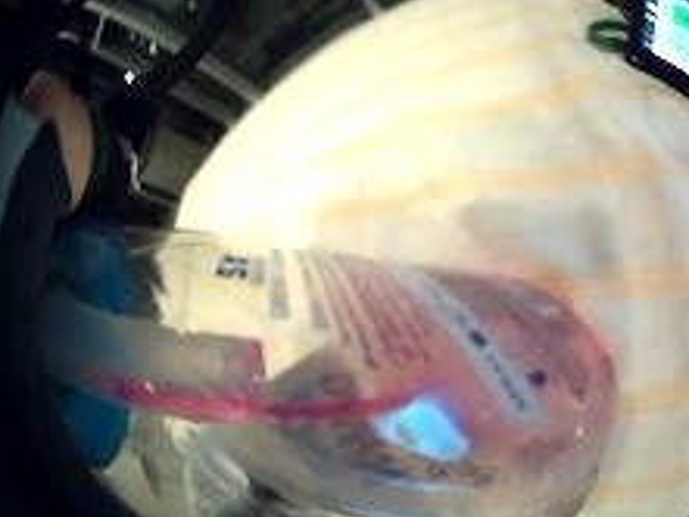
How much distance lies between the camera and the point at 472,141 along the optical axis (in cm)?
14.7

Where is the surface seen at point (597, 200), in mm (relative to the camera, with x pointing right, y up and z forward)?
(138, 28, 90)

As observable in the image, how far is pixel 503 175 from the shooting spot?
5.12 inches

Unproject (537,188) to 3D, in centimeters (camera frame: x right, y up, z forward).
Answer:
(11.1, 3.9, 11.5)

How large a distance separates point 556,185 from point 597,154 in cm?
3.7

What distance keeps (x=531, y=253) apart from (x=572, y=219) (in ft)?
0.104

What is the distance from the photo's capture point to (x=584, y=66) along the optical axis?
8.9 centimetres

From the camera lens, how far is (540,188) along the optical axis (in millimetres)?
113

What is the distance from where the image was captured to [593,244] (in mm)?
90

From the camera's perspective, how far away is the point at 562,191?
0.104m

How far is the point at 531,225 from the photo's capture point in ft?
0.379

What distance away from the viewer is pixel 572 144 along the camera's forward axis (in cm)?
10.1

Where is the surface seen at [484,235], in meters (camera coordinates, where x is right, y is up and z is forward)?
(0.081, 0.012, 0.134)

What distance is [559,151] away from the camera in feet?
0.348
